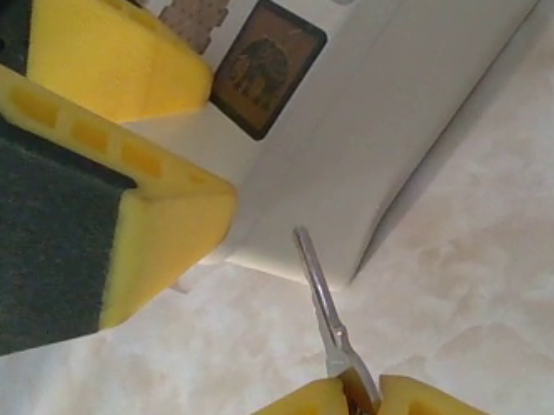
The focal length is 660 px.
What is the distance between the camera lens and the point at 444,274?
24.0cm

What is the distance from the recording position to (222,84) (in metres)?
0.22

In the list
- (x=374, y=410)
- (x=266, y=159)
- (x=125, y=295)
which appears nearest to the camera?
(x=374, y=410)

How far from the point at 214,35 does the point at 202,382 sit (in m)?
0.16

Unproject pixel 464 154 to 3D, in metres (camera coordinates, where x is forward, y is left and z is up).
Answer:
(0.248, -0.073, 0.021)

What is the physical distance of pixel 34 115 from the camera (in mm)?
128

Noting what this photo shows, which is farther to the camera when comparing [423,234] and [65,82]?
[423,234]

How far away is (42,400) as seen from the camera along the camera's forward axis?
1.261 ft

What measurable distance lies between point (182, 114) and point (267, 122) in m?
0.04

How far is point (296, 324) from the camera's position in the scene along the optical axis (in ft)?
0.92

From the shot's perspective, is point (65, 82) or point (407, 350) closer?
point (65, 82)

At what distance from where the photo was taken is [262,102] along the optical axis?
20.4cm

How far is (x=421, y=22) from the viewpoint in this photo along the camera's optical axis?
210 mm

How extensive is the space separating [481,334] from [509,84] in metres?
0.10

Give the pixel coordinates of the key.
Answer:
(319,299)

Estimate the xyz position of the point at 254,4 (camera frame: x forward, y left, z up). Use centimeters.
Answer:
(22.0, 0.7, 6.9)

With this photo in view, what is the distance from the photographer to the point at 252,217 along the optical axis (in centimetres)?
21.0

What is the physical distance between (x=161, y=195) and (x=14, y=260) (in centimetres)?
2.9
